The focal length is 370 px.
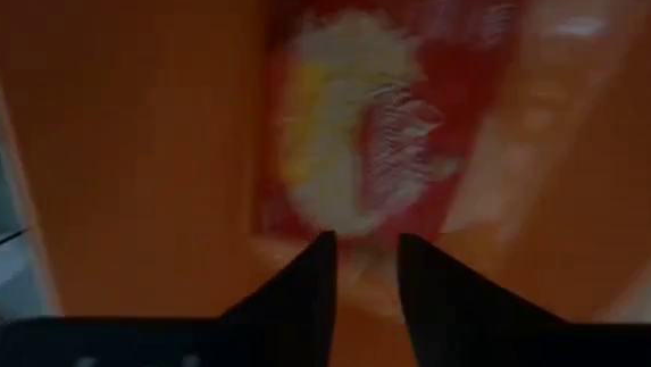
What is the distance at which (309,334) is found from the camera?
61 millimetres

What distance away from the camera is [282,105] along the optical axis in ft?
0.589

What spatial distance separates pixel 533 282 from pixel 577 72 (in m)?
0.087

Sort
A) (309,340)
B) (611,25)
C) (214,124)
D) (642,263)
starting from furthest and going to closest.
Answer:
(214,124) → (611,25) → (642,263) → (309,340)

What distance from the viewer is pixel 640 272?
0.328 ft

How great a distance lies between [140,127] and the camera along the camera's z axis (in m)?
0.134

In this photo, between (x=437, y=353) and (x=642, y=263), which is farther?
(x=642, y=263)

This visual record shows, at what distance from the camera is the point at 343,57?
0.533ft

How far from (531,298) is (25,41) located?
0.621 feet

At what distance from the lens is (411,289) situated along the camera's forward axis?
0.090 metres

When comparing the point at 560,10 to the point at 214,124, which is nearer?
the point at 560,10

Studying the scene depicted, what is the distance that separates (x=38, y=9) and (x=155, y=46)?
0.036 m

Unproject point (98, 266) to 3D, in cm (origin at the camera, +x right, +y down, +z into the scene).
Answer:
(-8.5, 3.1, 13.9)

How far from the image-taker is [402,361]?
0.205 m

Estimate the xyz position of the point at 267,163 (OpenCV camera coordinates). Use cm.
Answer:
(-3.0, -1.1, 19.5)

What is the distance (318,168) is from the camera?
188 mm

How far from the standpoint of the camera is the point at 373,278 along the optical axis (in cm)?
20.9

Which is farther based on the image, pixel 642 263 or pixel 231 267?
pixel 231 267

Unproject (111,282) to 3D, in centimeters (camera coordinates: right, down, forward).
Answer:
(-8.4, 3.9, 14.7)

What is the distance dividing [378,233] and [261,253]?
76 millimetres

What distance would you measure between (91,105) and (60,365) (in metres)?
0.101

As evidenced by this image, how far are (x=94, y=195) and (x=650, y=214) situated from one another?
0.577 feet

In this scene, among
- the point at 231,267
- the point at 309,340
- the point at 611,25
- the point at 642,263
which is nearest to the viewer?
the point at 309,340
